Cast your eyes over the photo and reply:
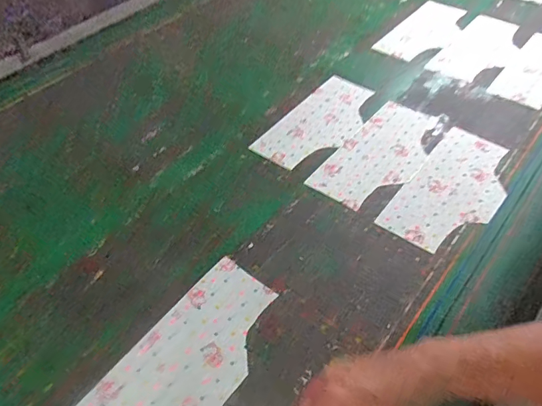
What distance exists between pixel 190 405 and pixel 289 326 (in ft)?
0.551

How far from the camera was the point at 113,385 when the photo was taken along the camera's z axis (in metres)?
0.572

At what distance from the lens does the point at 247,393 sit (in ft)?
1.828

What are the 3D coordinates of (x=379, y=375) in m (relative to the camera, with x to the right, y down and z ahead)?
(0.102, 0.162, 0.398)

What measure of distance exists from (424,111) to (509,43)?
0.376 meters

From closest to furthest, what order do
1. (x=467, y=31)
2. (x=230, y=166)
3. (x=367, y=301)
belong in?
(x=367, y=301)
(x=230, y=166)
(x=467, y=31)

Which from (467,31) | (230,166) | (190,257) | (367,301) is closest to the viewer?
(367,301)

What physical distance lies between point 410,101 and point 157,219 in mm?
614

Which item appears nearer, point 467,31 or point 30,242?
point 30,242

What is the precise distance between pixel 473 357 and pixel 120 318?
50.2cm

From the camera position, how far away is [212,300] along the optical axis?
2.118 ft

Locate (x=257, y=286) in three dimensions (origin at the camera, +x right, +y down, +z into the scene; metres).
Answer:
(-0.021, 0.130, 0.654)

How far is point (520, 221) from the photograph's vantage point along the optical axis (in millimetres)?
732

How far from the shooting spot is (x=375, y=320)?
0.618 metres

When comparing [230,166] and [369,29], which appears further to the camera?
[369,29]

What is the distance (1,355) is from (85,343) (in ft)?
0.405

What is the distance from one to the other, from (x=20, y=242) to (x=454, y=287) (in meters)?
0.738

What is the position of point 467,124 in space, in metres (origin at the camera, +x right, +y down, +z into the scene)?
(0.407, -0.163, 0.874)

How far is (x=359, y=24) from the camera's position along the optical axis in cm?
117.3

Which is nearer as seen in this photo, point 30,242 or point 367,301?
point 367,301

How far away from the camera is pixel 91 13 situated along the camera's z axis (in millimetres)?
1782

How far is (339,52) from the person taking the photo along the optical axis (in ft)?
3.535

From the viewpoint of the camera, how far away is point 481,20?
44.82 inches
